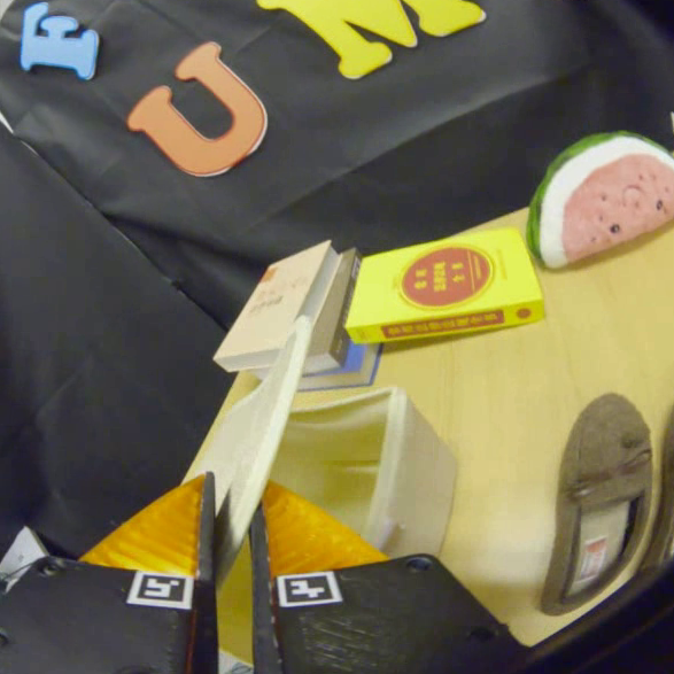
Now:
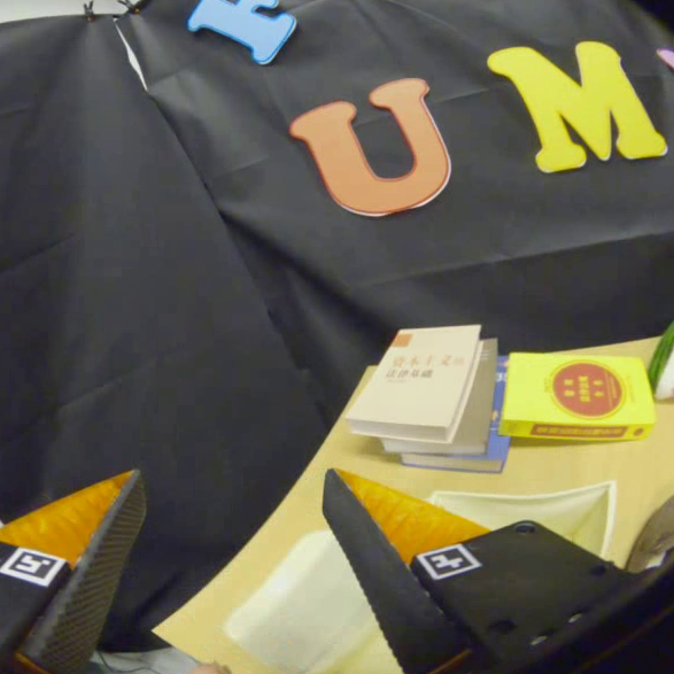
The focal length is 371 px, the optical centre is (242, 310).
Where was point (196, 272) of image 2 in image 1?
[100, 269]
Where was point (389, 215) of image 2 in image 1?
[232, 168]
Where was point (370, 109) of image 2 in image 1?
[181, 84]
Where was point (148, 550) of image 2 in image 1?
hidden
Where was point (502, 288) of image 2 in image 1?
[362, 198]
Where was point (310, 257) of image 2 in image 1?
[188, 227]
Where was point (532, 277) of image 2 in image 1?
[390, 180]
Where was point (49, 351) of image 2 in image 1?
[6, 368]
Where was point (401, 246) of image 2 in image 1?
[255, 192]
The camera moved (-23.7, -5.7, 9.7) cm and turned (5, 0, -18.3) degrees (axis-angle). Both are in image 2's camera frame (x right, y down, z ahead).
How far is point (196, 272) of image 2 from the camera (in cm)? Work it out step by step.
Same point in image 1: (100, 269)
Lens distortion: too large to triangulate
Depth by eye: about 89.1 cm
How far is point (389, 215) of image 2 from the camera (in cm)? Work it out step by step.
Same point in image 1: (232, 168)
Lens distortion: too large to triangulate
Depth by eye: about 74.9 cm
